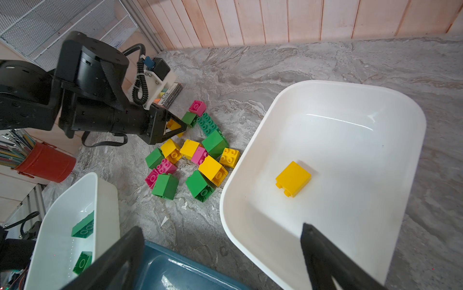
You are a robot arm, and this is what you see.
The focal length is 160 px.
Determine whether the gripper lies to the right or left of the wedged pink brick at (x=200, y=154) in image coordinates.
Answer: right
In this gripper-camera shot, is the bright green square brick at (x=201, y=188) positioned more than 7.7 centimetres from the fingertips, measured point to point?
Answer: yes
